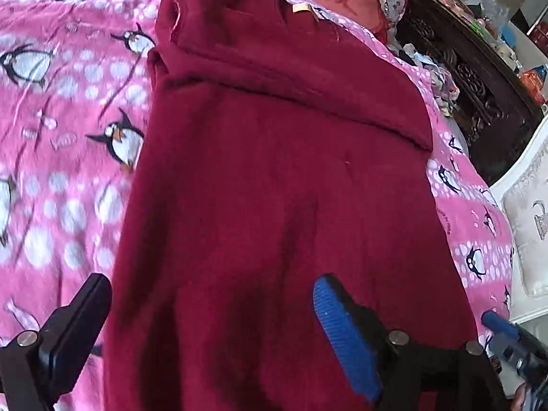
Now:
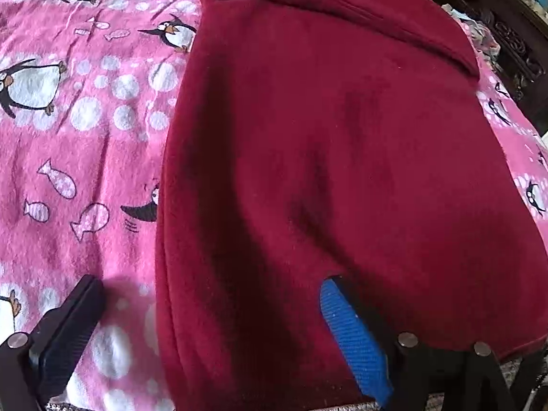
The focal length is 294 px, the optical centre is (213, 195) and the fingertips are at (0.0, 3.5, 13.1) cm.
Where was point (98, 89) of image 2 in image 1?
[47, 218]
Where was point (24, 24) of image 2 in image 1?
out of view
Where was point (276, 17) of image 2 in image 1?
[230, 111]
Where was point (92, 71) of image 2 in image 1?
[41, 193]
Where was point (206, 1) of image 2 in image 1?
[158, 91]
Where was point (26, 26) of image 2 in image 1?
out of view
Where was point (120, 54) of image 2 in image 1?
[67, 171]
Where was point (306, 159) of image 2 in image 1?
[239, 297]
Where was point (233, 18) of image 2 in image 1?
[182, 121]
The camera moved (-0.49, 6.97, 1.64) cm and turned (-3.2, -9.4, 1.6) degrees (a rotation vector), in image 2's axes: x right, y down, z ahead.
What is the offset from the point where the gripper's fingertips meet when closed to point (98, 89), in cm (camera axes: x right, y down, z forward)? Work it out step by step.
Same point in image 1: (47, 218)
Lens distortion: too large to triangulate
Depth by eye: about 15.5 cm
Right of the camera: about -6.7 cm
Down from the camera: about -6.2 cm
From the fingertips = (right, down, depth) - fingertips = (-6.7, -6.2, 15.5) - (0.0, 3.5, 13.1) = (-6.7, -9.7, 2.4) cm
Between the fingers? no
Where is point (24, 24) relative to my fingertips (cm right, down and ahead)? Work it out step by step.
Same point in image 1: out of view, so can't triangulate
Depth by eye: about 17.0 cm
Right of the camera: about -15.2 cm
Down from the camera: about -13.8 cm
From the fingertips = (right, down, depth) - fingertips = (-15.2, -13.8, 17.0) - (0.0, 3.5, 13.1) = (-15.2, -17.3, 3.9) cm
Between the fingers? no
